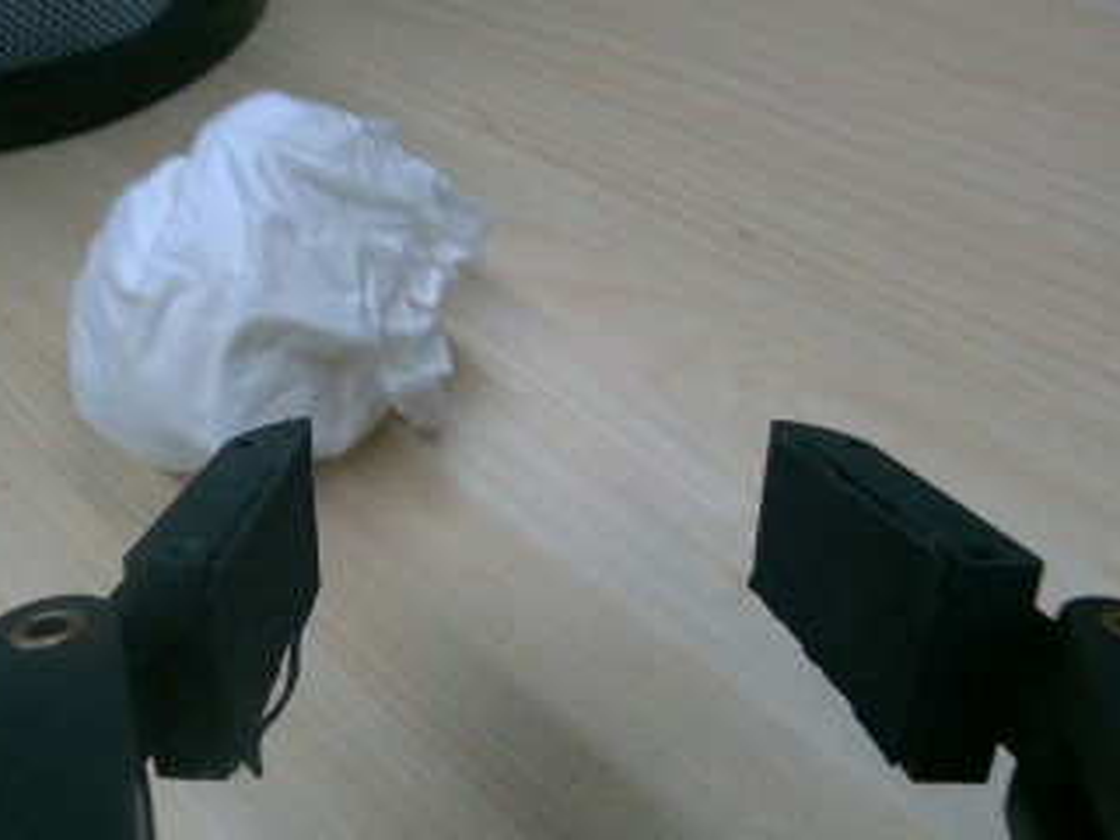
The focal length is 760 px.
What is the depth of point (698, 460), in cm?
17.1
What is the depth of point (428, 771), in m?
0.136
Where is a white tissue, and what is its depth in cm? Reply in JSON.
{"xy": [285, 250], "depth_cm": 13.7}
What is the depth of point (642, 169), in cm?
22.9
